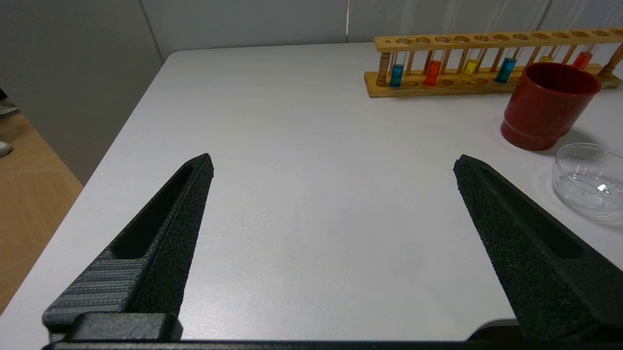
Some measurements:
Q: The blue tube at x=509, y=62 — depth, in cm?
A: 49.7 cm.
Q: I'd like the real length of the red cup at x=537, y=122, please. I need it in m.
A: 0.115 m.
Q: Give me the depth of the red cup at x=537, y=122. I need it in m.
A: 0.388 m.
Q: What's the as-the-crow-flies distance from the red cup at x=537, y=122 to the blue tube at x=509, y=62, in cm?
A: 16.1 cm.
